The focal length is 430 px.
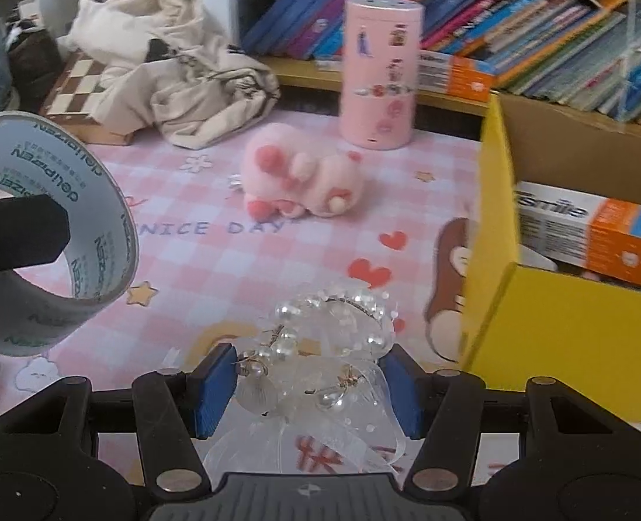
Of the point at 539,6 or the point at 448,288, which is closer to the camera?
the point at 448,288

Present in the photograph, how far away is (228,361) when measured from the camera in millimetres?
121

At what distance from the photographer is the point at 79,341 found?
28.4 cm

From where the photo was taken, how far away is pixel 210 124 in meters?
0.49

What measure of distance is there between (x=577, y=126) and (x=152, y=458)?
385 millimetres

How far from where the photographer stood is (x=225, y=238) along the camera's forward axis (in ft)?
1.20

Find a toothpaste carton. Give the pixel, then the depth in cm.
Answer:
[595, 229], 28.0 cm

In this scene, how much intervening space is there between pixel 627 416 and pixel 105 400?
305 mm

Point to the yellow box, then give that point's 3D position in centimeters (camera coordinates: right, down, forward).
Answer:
[608, 329], at (14.7, 3.6, 18.6)

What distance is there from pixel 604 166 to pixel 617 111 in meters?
0.27

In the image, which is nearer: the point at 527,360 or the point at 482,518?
the point at 482,518

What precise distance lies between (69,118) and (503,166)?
19.27 inches

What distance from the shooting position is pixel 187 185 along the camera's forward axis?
0.42 meters

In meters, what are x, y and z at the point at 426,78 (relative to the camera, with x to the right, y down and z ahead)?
(0.134, -0.227, 0.505)

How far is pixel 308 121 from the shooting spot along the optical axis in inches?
20.69

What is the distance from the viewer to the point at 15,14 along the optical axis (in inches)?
27.17

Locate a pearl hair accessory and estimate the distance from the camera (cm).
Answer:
(327, 346), 12.9 cm

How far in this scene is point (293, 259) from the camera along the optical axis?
13.80 inches

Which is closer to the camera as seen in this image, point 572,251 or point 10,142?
point 10,142

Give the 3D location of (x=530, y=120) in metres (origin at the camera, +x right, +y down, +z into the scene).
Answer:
(0.179, -0.117, 0.328)

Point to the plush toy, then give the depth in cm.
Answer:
[302,179], 34.7 cm

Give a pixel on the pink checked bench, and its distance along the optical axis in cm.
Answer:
(205,262), 34.6 cm
